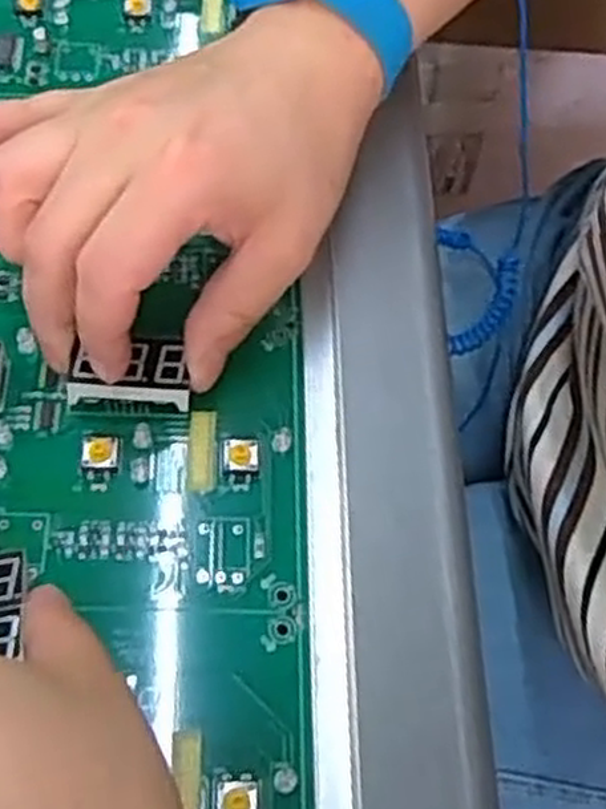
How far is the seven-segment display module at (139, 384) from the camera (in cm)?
30.7
